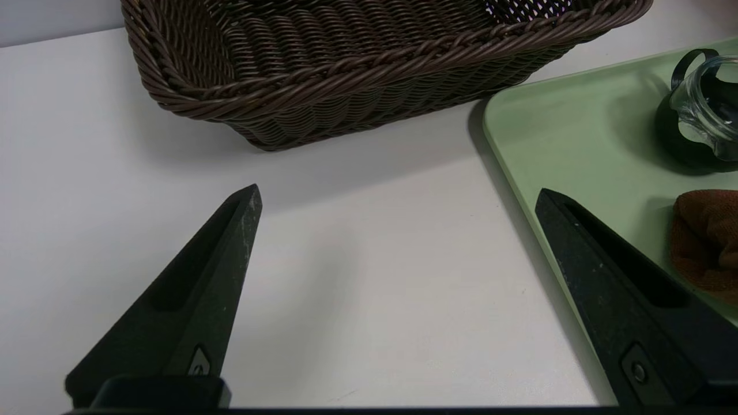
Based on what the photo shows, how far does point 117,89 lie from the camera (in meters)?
0.303

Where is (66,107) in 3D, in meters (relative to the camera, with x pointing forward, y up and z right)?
(0.294, 0.082, -0.241)

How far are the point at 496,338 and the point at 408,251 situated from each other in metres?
0.076

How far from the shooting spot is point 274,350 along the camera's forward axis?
22.3 centimetres

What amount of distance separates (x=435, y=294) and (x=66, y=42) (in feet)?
1.236

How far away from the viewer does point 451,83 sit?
251mm

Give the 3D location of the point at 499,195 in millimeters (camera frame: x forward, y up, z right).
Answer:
(270, 11, 95)

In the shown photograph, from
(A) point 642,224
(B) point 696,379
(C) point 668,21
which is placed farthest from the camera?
(C) point 668,21

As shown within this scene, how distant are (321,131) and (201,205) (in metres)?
0.099

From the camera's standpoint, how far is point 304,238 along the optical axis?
253mm

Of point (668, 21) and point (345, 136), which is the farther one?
point (668, 21)

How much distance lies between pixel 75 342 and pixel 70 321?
1.4cm

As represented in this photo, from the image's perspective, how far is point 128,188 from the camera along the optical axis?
0.872 feet

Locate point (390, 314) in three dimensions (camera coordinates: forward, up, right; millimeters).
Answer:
(233, -65, 14)

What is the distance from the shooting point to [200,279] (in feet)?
0.265

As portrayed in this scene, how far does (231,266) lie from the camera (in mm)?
96

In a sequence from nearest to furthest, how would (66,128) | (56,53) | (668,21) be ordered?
(66,128) → (56,53) → (668,21)

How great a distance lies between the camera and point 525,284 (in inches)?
9.54

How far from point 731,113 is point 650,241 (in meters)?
0.122

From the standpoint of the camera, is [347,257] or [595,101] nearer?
[347,257]

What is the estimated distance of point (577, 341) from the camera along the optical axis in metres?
0.228

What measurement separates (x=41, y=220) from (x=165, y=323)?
26.3cm

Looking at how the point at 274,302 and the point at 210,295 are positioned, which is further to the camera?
the point at 274,302
